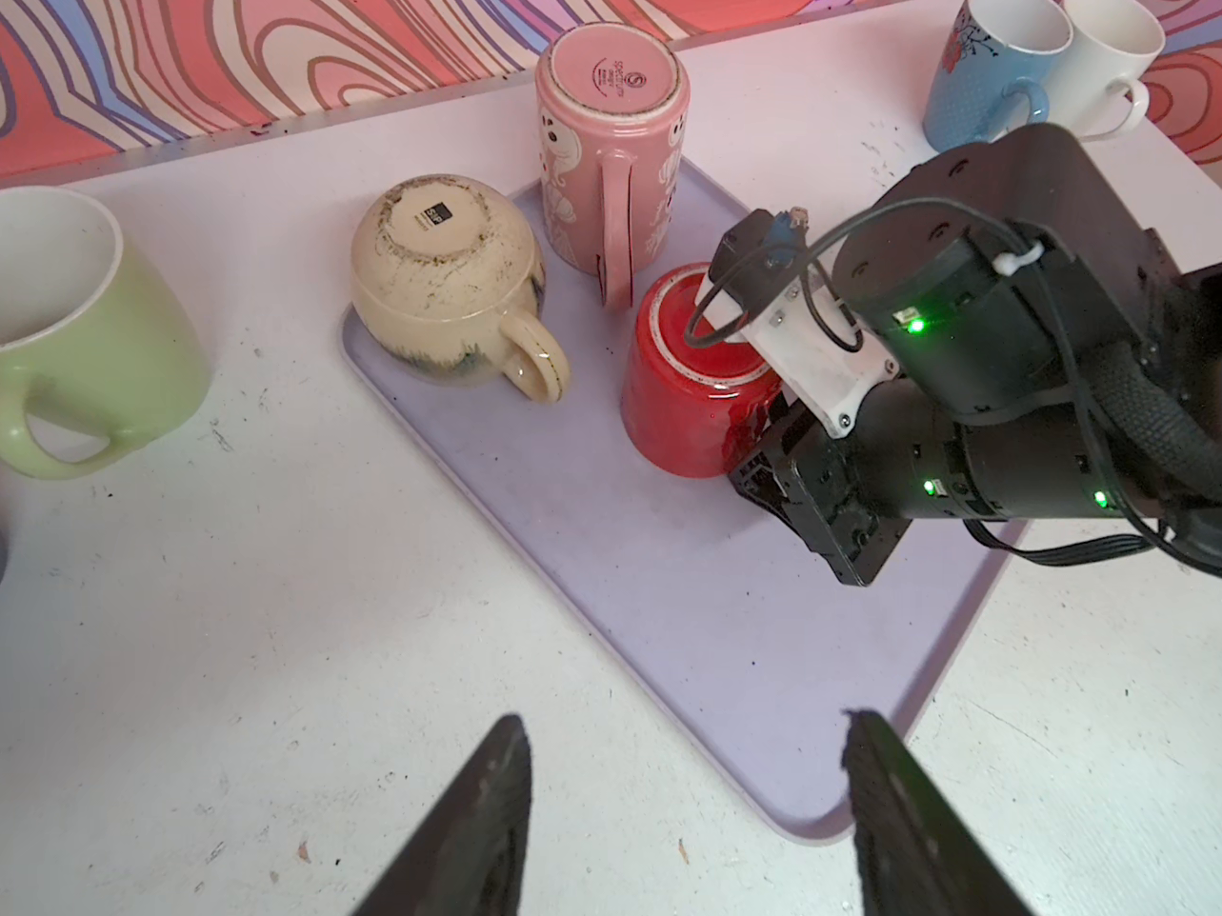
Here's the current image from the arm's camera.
<question>Numbering them 1 and 2 from the left in this photo, which gets number 1, the blue mug at column 972, row 116 or the red mug at column 693, row 393?</question>
<answer>The red mug.</answer>
<question>Picture a shutter sliding down over the image from the top. Which gets covered first: the red mug at column 693, row 393 or the blue mug at column 972, row 116?</question>
<answer>The blue mug.</answer>
<question>If one person said the red mug at column 693, row 393 is left of the beige mug at column 446, row 247 and another said the beige mug at column 446, row 247 is left of the red mug at column 693, row 393, which claim would be right, the second claim or the first claim?</question>
<answer>The second claim.</answer>
<question>Suppose the pink mug at column 611, row 76 stays put and the blue mug at column 972, row 116 is blown toward it. Would the blue mug at column 972, row 116 drift to the right in the photo?</question>
<answer>No.</answer>
<question>Which side of the photo, bottom or top, should a crop start from so that the beige mug at column 446, row 247 disappears before the pink mug at column 611, row 76?</question>
<answer>Bottom.</answer>
